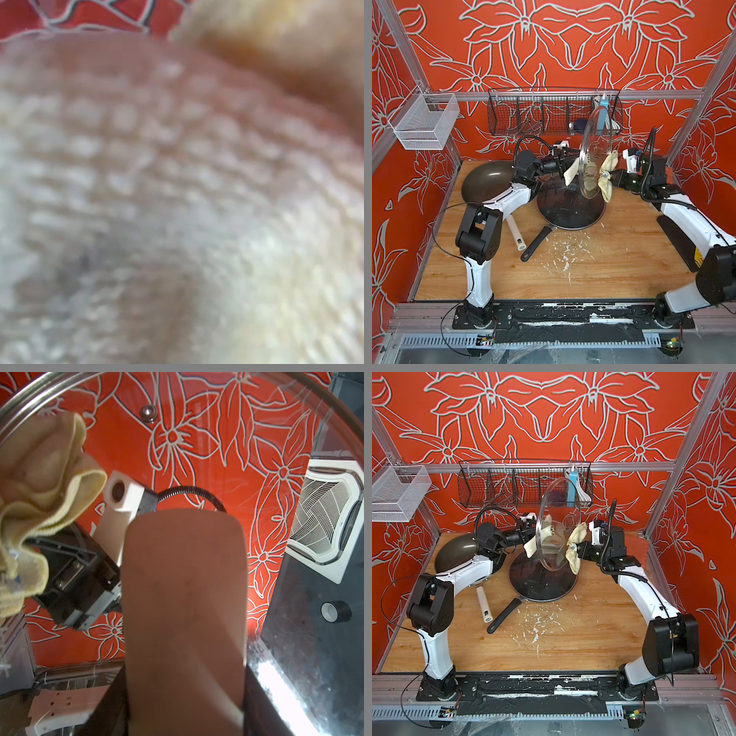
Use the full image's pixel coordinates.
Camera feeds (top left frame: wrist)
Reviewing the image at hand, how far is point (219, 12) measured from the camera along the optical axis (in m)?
0.06

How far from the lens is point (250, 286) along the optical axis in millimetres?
60

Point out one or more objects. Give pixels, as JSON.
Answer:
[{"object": "cloth", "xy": [172, 289]}]

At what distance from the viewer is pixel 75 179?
0.178 ft

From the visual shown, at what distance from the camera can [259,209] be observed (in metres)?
0.06

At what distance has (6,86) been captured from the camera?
0.178 ft

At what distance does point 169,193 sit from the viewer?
0.181 feet

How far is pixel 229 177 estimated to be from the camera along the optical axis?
0.05 meters

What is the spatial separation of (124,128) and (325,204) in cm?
2.3

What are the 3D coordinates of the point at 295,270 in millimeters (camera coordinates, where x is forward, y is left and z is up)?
(57, -13, -10)

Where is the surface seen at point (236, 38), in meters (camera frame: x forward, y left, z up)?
(0.061, -0.007, 0.015)

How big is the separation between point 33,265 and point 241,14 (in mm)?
36

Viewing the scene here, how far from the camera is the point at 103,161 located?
5.4cm
